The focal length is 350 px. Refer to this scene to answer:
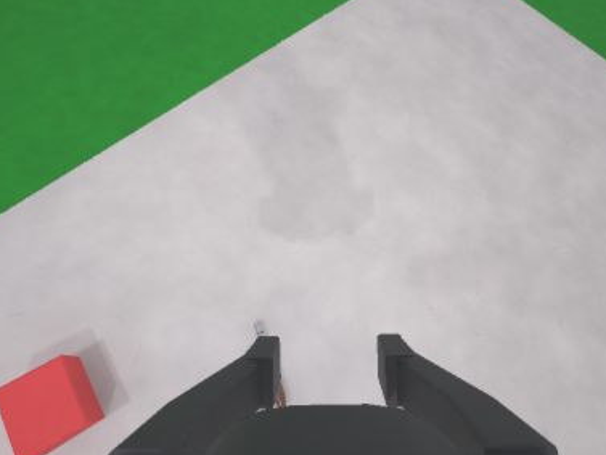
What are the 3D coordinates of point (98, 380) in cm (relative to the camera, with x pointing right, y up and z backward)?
(-15.7, -11.8, -28.8)

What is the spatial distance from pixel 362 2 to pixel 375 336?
0.49 meters

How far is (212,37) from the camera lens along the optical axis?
66.55 inches

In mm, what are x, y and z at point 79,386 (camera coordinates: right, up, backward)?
(-157, -112, -263)

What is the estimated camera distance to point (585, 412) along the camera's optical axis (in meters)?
0.34

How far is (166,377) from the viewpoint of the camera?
29.5 centimetres

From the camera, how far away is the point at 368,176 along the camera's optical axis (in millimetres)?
403

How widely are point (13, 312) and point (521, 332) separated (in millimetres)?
468

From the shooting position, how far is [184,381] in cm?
29.6

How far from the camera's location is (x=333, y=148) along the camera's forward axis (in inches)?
16.12

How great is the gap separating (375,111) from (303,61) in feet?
0.38

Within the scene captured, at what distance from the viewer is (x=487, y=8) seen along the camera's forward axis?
0.58 m

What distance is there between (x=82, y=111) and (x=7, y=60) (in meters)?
0.39

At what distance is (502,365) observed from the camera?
343 mm
